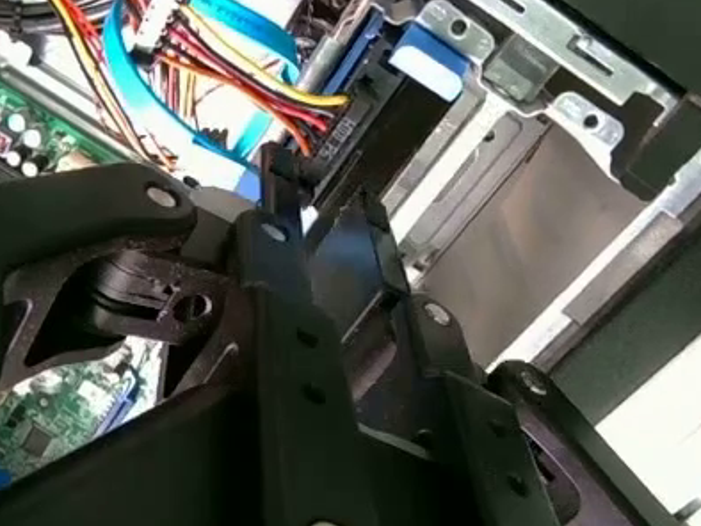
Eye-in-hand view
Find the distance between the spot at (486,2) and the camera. 0.141 meters.
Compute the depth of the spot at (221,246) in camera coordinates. 0.114 meters.
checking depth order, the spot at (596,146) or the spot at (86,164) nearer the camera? The spot at (596,146).
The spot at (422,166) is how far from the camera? 0.172 meters.
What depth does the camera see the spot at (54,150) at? 0.311 meters.
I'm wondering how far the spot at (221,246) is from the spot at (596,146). 0.094 meters.
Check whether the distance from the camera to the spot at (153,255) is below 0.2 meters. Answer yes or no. Yes.
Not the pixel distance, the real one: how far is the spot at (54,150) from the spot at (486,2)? 0.236 meters.
